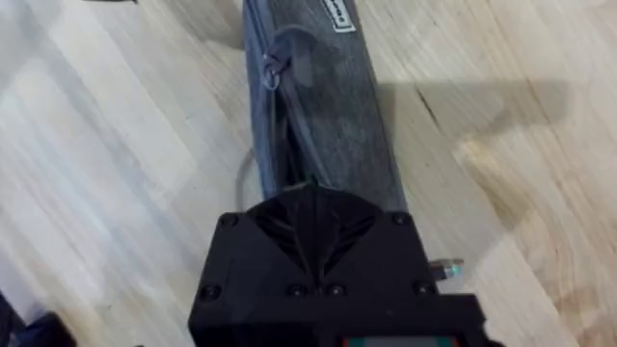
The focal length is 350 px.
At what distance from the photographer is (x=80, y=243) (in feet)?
1.11

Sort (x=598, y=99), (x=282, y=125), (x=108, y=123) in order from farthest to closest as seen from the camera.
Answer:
(x=108, y=123) → (x=598, y=99) → (x=282, y=125)

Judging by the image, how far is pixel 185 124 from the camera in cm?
29.5

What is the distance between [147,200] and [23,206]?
0.13m

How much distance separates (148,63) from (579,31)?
319 millimetres

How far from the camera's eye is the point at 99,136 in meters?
0.31

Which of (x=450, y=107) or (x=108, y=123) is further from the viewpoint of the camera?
(x=108, y=123)

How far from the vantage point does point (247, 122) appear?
286 millimetres

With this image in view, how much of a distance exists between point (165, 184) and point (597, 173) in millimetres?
337

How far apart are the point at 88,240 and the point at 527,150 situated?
1.267 feet

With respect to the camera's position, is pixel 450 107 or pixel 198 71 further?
pixel 198 71

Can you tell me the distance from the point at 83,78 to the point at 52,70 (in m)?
0.03

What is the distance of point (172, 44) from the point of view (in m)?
0.28

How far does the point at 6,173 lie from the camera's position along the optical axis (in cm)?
33.5

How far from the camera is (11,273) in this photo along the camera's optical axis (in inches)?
14.12

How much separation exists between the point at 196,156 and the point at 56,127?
13.5cm

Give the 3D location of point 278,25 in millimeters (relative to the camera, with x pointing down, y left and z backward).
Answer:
(-75, 18, -186)

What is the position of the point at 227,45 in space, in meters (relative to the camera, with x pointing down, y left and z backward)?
(-0.096, 0.067, -0.277)

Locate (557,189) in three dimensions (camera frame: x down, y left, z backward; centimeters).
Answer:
(1.5, -17.9, -25.7)

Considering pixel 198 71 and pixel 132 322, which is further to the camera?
pixel 132 322

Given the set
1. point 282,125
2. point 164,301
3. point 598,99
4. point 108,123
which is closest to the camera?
point 282,125

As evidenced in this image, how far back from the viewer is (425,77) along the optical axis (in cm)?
25.8

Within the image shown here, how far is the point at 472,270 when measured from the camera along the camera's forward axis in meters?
0.28
